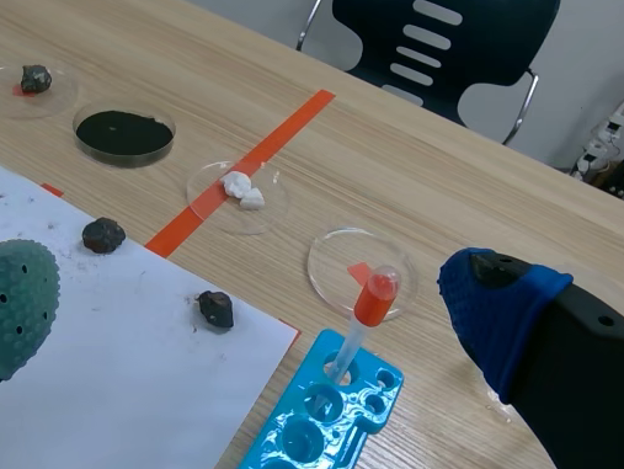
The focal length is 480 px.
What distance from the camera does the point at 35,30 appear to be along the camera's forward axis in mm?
514

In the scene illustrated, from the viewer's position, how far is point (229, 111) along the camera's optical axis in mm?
494

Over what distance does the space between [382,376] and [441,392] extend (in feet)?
0.337

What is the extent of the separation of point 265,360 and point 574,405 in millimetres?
247

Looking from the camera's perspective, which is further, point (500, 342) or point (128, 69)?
point (128, 69)

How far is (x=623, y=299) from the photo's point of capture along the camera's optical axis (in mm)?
438

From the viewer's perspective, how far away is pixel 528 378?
9.1cm

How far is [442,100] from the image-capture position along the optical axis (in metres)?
1.168

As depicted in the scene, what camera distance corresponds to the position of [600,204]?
53.8cm

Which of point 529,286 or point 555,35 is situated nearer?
point 529,286

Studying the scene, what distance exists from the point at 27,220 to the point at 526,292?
351 mm

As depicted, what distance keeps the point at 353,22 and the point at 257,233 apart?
0.844 meters

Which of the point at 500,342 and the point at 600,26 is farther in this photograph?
the point at 600,26

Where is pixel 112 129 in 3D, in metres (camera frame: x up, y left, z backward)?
(0.094, 0.179, -0.428)

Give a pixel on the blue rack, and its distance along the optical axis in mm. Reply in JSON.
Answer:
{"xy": [299, 465], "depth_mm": 201}

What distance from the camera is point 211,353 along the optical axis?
0.303 m

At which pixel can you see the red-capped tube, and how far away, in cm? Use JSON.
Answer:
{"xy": [368, 310], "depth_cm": 19.0}

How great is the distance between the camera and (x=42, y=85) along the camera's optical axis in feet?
1.445

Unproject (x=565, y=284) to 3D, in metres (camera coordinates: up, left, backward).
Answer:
(-0.009, -0.046, -0.088)
